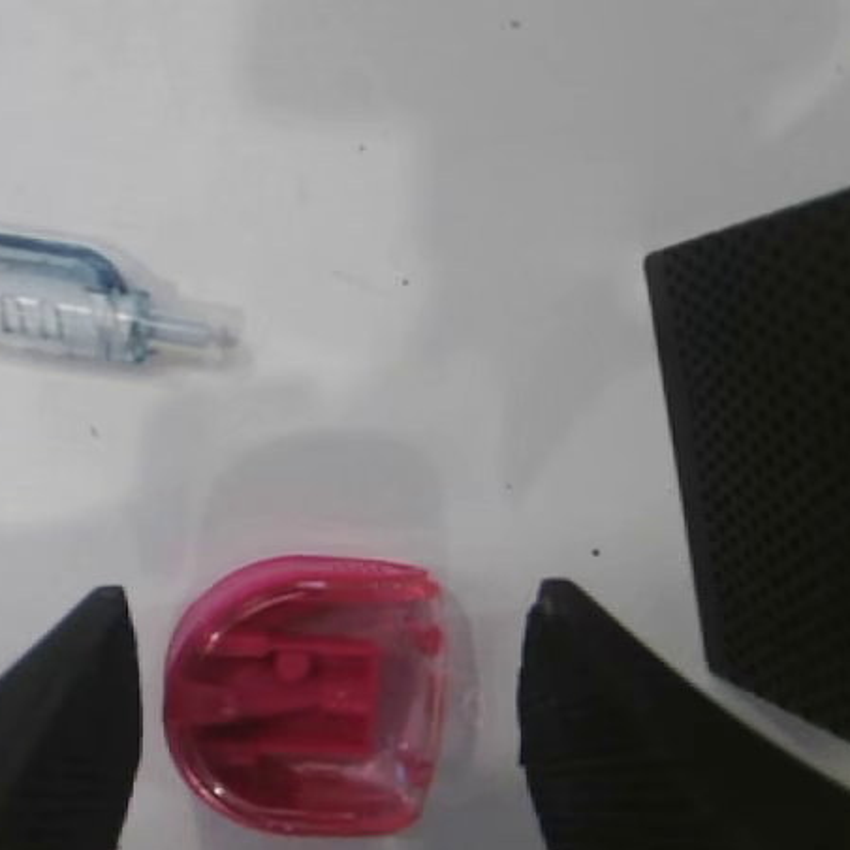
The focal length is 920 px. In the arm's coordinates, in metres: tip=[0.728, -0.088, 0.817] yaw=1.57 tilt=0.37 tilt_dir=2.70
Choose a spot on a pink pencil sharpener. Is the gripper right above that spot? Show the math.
Pink pencil sharpener: at (305, 692)
Spot straight below the gripper: (316, 590)
Gap right in the picture ≈ -0.002 m
Gap up in the picture ≈ -0.014 m
Picture right, in the arm's axes = (cos(yaw), sin(yaw)) = (cos(1.57), sin(1.57)) = (0.001, 1.000)
Picture up, in the arm's axes = (-sin(yaw), cos(yaw)) = (-1.000, 0.001)
Move = gap right × picture right + gap up × picture up = -0.002 × (0.001, 1.000) + (-0.014) × (-1.000, 0.001) = (0.014, -0.002) m
Target = tip + move = (0.728, -0.088) + (0.014, -0.002) = (0.742, -0.090) m
Length of the move = √(0.014² + (-0.002)²) = 0.014 m
Lined up (within 0.02 m)? 0.014 < 0.02, so yes
